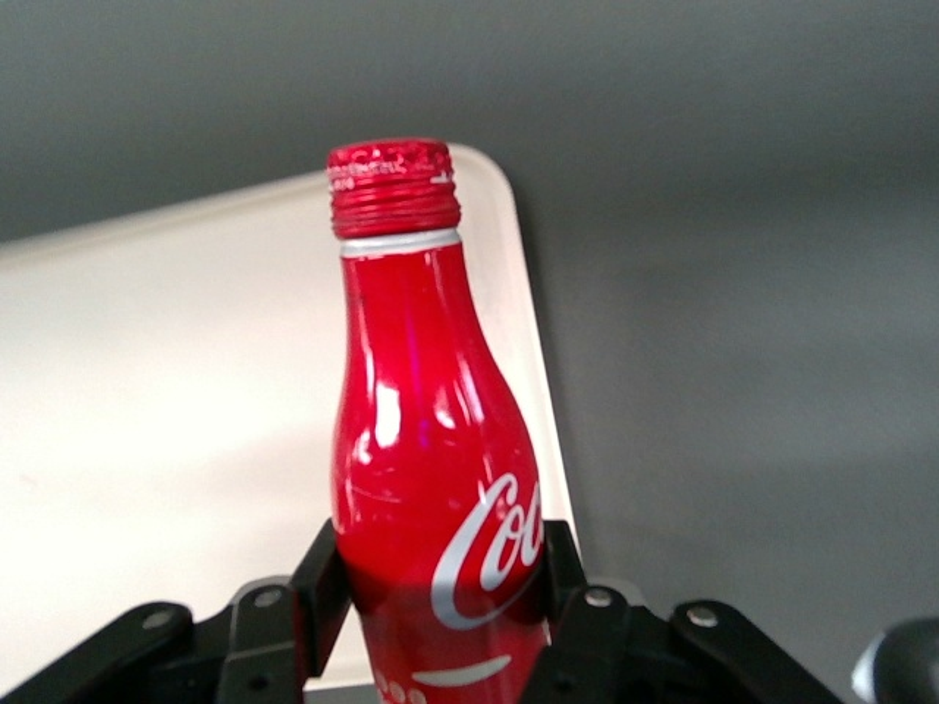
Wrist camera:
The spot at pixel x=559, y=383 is 0.0 cm above the table.
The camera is 29.8 cm above the table.
